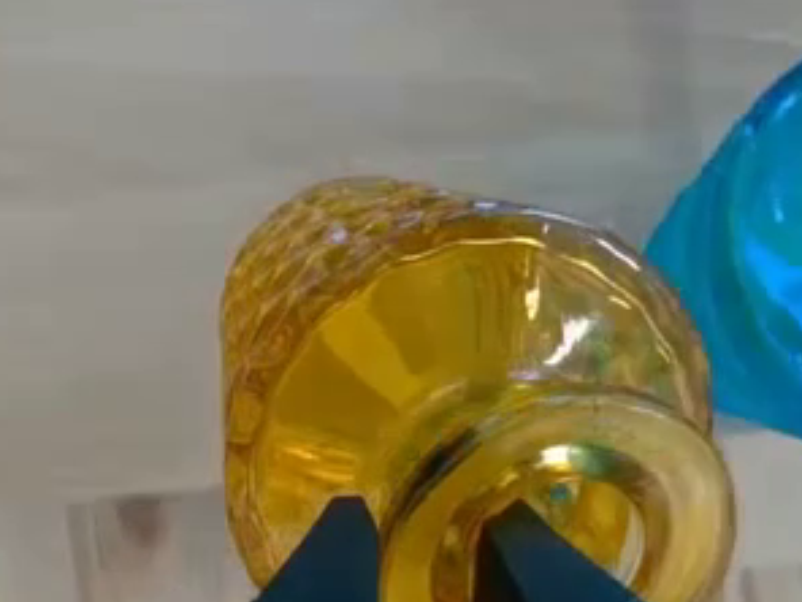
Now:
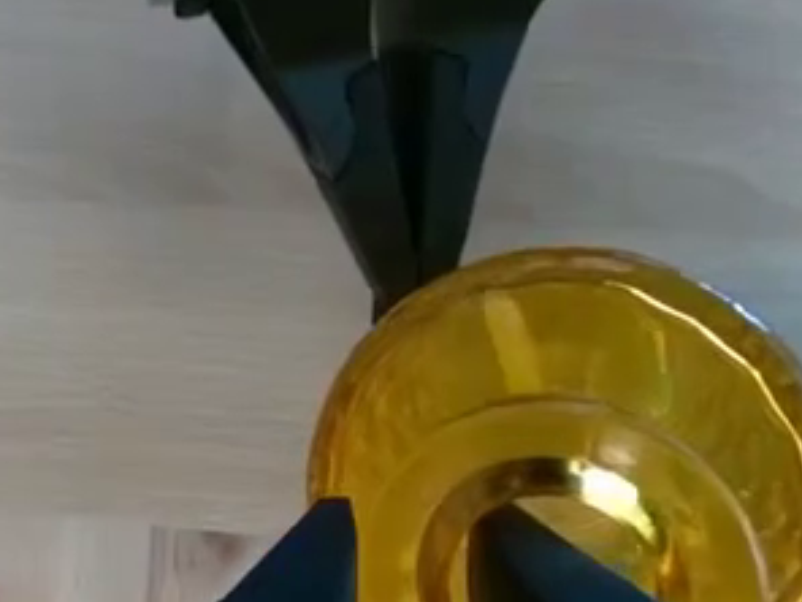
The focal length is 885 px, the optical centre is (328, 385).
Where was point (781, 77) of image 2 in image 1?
out of view
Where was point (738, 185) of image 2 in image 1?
[504, 92]
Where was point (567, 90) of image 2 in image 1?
[335, 32]
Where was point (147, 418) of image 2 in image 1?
[3, 409]
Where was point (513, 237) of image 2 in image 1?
[309, 177]
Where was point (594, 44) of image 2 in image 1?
out of view
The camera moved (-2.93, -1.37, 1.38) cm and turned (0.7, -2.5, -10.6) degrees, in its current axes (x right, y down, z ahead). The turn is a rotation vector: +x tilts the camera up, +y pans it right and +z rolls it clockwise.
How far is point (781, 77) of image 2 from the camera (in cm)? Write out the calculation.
Same point in image 1: out of view, so can't triangulate
Depth ≈ 20.3 cm
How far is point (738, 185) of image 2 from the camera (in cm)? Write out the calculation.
Same point in image 1: (504, 92)
Lens distortion: small
Corrected for the turn = (504, 92) rotated by (-0.7, 2.5, 10.6) degrees = (594, 142)
Parallax in x = 594 − 738 = -144 px
Pixels from centre = 594 − 328 = 266 px
Depth = (focal length × move right − pixels from centre × move ahead) ÷ parallax = (885 × (-2.93) − 266 × 1.38) ÷ (-144) = (-2593.05 − 367.08) ÷ (-144) = -2960.13 ÷ (-144) = 20.6 cm
